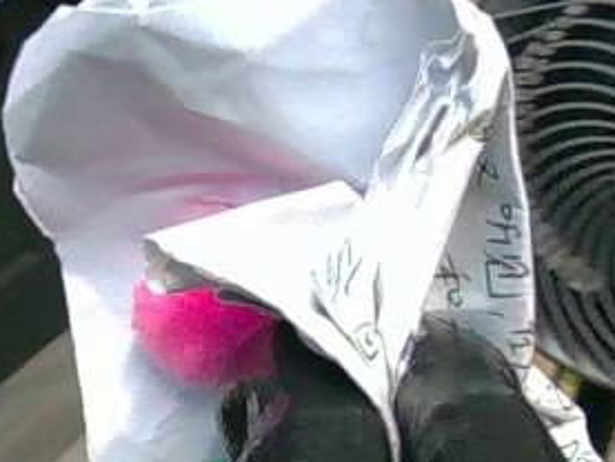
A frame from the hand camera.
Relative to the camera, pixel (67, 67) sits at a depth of 0.105m.
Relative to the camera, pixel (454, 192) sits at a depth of 0.094m.
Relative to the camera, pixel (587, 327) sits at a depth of 0.487m.
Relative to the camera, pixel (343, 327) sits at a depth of 0.083m.
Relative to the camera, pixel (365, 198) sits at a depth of 0.096m.
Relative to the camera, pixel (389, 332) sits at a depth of 0.086m.
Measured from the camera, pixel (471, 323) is 0.110m away.
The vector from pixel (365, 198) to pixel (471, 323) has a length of 0.024m.
